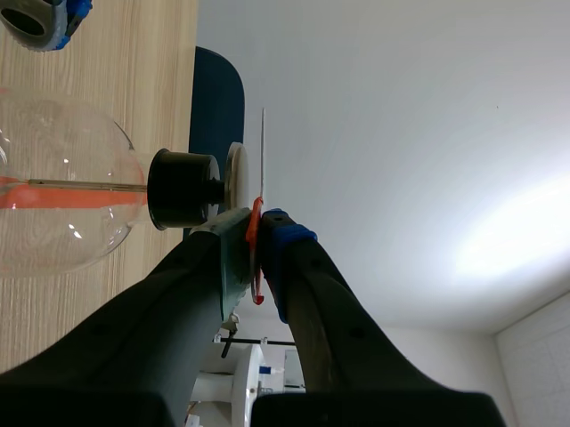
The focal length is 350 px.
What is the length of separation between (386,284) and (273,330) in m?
0.96

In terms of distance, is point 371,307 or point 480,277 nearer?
point 480,277

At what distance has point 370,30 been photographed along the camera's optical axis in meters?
0.94

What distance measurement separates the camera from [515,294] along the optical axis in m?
2.00

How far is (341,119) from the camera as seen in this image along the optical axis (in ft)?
3.78

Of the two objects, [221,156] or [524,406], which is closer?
[221,156]

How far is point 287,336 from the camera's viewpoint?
251.5 cm

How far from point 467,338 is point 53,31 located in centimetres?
291.9

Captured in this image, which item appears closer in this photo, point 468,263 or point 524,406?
point 468,263

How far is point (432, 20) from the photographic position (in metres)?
0.91

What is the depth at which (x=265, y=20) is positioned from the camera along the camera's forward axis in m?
0.93

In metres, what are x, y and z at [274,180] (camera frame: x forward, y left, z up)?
(1.385, 0.061, 0.124)

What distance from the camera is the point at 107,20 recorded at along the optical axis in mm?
309

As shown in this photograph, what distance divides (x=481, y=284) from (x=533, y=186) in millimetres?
800

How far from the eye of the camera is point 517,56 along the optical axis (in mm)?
963

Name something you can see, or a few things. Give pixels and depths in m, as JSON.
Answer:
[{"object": "metal cap", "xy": [236, 178], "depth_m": 0.149}]

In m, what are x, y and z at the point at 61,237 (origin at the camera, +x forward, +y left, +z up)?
(0.149, 0.099, -0.011)

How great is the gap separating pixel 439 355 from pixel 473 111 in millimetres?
1962
